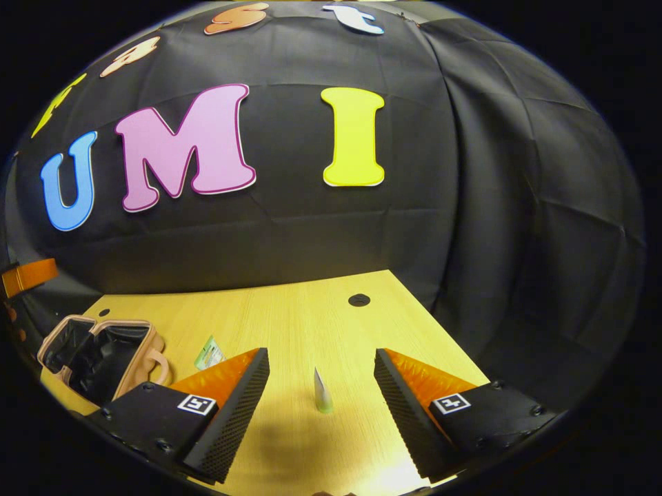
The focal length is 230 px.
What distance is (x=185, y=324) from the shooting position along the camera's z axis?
0.44m

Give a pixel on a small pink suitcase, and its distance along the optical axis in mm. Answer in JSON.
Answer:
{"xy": [143, 348], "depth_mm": 276}

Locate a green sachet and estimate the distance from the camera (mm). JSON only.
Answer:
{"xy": [209, 353], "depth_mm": 215}

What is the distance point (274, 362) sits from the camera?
1.153 ft

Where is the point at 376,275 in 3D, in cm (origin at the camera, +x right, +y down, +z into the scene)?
(13.8, 9.2, 64.9)

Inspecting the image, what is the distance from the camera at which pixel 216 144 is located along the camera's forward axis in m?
0.40

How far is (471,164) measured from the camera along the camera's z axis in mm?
567

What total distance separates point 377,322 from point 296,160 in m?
0.45

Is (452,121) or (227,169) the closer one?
(227,169)

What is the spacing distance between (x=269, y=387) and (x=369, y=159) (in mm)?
597

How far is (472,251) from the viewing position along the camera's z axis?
2.057ft

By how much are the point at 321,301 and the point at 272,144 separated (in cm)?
44.6

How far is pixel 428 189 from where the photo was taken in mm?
596

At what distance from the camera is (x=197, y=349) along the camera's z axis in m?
0.37

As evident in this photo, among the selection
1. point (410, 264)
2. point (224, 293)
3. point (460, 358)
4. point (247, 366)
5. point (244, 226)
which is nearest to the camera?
point (247, 366)

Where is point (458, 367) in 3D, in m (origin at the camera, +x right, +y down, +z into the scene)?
(0.229, 0.233, 0.288)

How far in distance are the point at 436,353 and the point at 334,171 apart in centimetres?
49.6

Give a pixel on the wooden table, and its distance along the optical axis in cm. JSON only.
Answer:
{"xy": [301, 324], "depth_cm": 46.2}

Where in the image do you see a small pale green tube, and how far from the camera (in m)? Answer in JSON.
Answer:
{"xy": [323, 393], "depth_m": 0.214}

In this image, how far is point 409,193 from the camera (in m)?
0.58

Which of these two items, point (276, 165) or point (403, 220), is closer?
point (276, 165)
